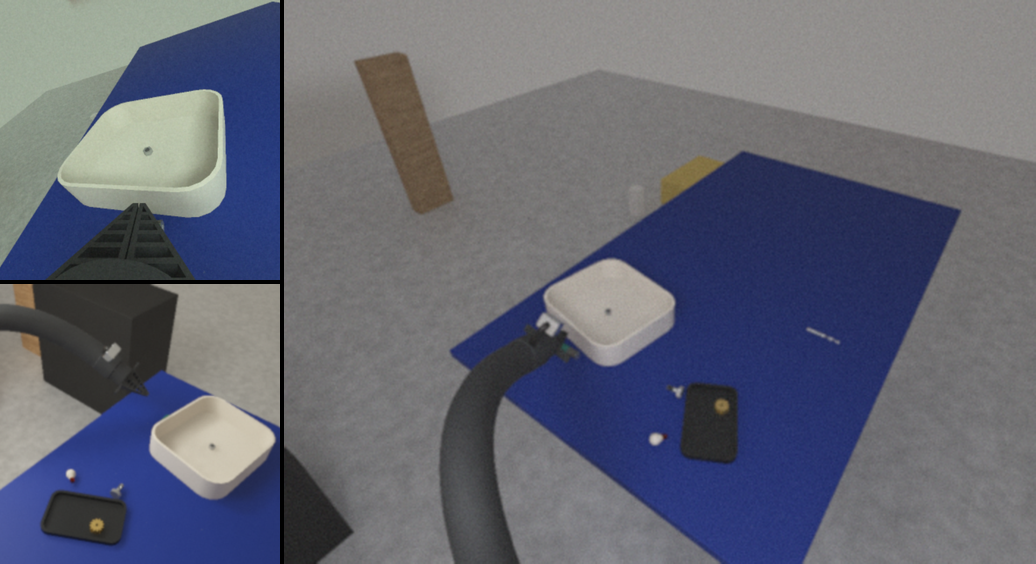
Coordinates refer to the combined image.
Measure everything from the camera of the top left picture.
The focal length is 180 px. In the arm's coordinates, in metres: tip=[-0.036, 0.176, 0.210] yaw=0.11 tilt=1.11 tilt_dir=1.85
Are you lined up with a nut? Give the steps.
Nut: pixel (148, 151)
Going straight down, the gripper lands at: (177, 258)
Error right in the image ≈ -0.046 m
Error up in the image ≈ 0.208 m
Image right, in the arm's axes = (cos(yaw), sin(yaw)) = (cos(0.11), sin(0.11)) = (0.994, 0.110)
Image up, in the arm's axes = (-sin(yaw), cos(yaw)) = (-0.110, 0.994)
Move = error right × image right + error up × image up = -0.046 × (0.994, 0.110) + 0.208 × (-0.110, 0.994) = (-0.069, 0.202) m
New position = tip + move = (-0.036, 0.176) + (-0.069, 0.202) = (-0.105, 0.378) m
Length of the move = √((-0.069)² + 0.202²) = 0.213 m
Lined up (within 0.02 m)? 0.213 ≥ 0.02, so no
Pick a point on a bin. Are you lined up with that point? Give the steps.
Bin: pixel (170, 161)
Going straight down, the gripper lands at: (177, 258)
Error right in the image ≈ 0.001 m
Error up in the image ≈ 0.173 m
Image right, in the arm's axes = (cos(yaw), sin(yaw)) = (cos(0.11), sin(0.11)) = (0.994, 0.110)
Image up, in the arm's axes = (-sin(yaw), cos(yaw)) = (-0.110, 0.994)
Move = error right × image right + error up × image up = 0.001 × (0.994, 0.110) + 0.173 × (-0.110, 0.994) = (-0.018, 0.172) m
New position = tip + move = (-0.036, 0.176) + (-0.018, 0.172) = (-0.054, 0.348) m
Length of the move = √((-0.018)² + 0.172²) = 0.173 m
Lined up (within 0.02 m)? 0.173 ≥ 0.02, so no
